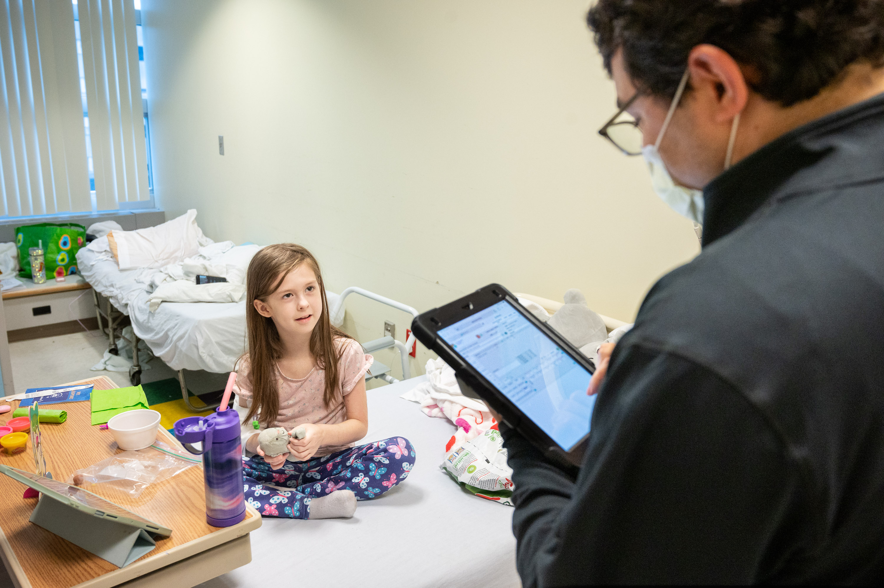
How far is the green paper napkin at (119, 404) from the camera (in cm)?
142.2
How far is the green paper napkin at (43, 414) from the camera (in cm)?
136.9
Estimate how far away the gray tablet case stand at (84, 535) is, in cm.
96.8
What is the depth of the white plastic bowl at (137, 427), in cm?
126.5
